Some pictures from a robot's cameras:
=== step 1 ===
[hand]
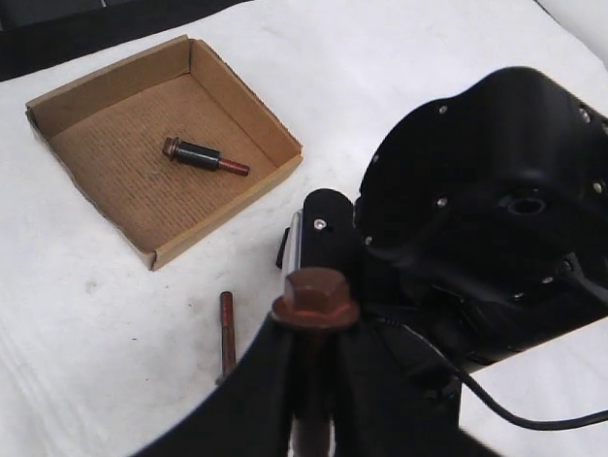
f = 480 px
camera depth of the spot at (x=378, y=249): 16.4 cm
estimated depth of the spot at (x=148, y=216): 38.6 cm
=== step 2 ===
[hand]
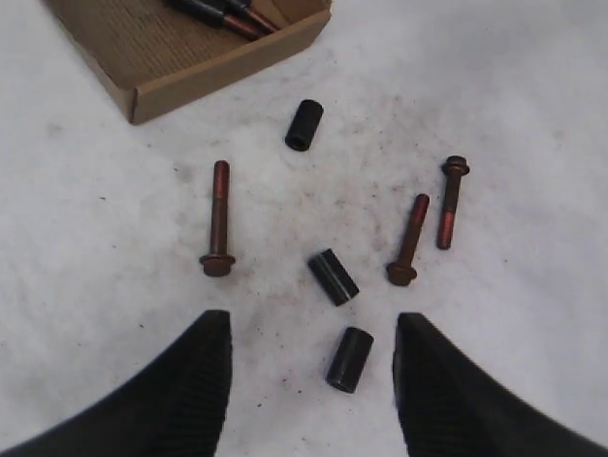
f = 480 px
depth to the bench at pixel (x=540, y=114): 42.2 cm
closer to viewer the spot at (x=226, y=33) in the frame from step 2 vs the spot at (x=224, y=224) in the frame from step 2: the spot at (x=224, y=224) in the frame from step 2
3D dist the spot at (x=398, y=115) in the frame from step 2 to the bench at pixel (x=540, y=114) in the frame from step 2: 14.7 cm
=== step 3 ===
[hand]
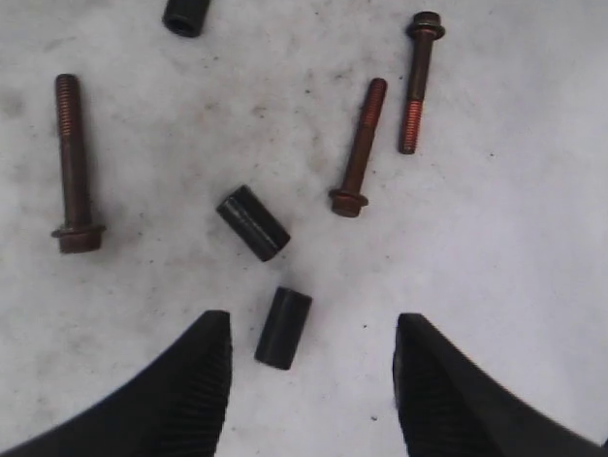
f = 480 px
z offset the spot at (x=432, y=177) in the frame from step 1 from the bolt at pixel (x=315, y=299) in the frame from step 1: 4.7 cm
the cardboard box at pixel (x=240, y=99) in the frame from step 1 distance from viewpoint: 43.3 cm
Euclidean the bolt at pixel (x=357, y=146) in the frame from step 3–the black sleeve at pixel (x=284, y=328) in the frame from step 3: 9.5 cm
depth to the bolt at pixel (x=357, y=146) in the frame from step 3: 23.8 cm
